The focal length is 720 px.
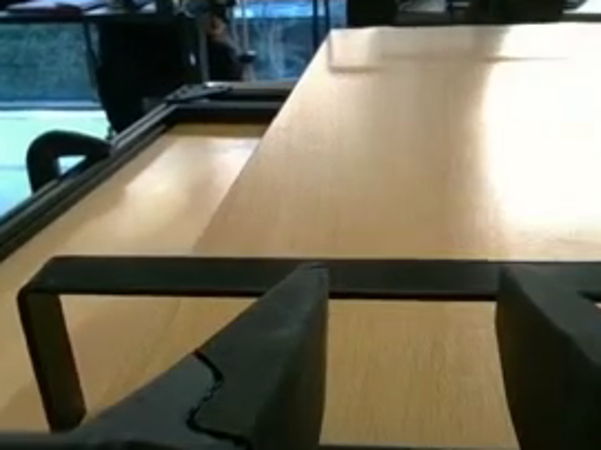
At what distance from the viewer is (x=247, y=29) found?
281.6cm

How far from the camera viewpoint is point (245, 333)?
3.22 inches

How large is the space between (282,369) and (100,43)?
2793 millimetres

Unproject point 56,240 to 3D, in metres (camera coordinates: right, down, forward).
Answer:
(-0.186, 0.011, 0.569)

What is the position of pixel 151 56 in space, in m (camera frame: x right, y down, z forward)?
(-0.521, -0.599, 2.549)

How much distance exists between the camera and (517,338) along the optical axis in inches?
3.97

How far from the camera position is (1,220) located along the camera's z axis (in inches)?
22.37

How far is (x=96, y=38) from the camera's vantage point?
8.942 ft

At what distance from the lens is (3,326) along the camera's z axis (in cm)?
46.2

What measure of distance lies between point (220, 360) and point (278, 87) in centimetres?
82.1

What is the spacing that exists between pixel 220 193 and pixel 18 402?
0.28 m

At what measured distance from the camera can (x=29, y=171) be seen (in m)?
0.70

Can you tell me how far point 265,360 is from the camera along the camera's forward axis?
7.5 cm

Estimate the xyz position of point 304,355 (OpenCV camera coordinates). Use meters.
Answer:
(0.001, 0.015, 0.083)

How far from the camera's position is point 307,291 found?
95mm
